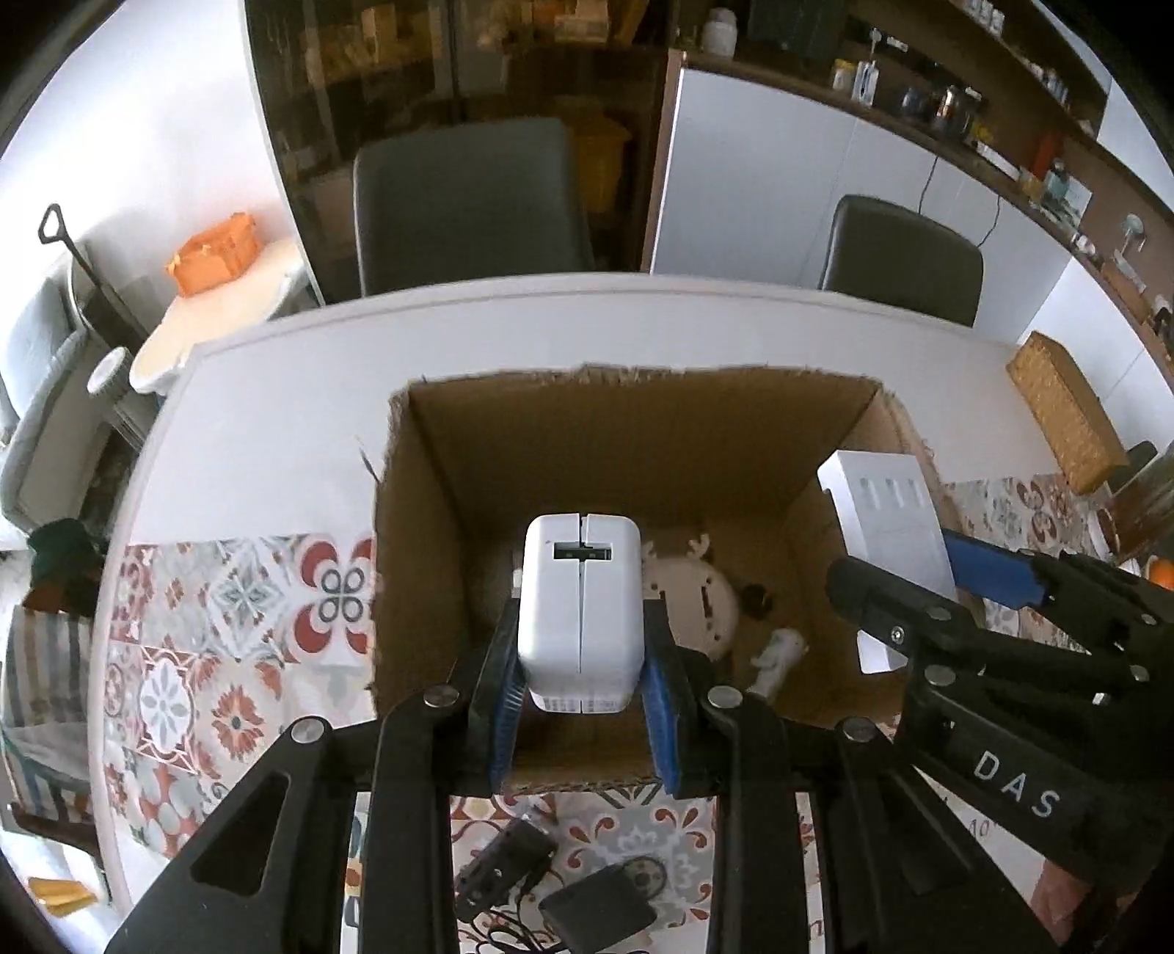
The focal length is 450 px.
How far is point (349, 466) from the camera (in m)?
0.332
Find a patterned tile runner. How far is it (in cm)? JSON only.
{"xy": [235, 639], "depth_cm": 25.4}
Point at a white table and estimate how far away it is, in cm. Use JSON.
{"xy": [307, 410], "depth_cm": 36.0}
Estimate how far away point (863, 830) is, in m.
0.042
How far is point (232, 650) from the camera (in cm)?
25.0
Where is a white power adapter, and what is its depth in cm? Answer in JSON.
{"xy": [580, 609], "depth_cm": 9.9}
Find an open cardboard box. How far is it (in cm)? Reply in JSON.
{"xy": [470, 455], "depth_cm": 21.0}
